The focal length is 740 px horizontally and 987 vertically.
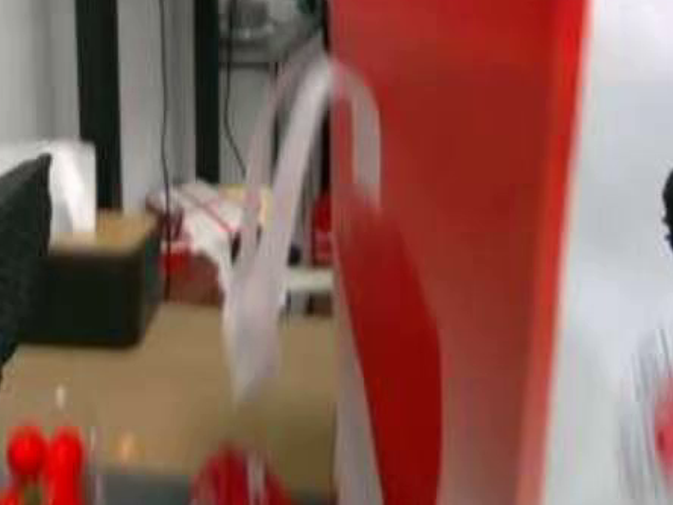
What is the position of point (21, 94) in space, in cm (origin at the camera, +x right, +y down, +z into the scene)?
(-37.7, -14.0, 84.8)

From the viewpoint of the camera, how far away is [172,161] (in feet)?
4.265

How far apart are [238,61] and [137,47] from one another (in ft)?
2.263

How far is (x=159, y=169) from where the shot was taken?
121.8 centimetres

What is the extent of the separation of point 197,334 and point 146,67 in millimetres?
455

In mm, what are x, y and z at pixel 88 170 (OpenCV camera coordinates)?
(-251, -62, 726)

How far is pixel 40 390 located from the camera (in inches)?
25.97

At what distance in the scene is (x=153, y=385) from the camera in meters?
0.685

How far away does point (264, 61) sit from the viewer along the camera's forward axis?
176.3 cm

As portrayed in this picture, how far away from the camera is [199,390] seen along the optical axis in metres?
0.686

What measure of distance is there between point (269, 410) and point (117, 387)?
142mm

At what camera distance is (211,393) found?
0.683 m

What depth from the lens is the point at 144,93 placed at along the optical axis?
1108mm

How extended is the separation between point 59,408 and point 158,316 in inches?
6.38
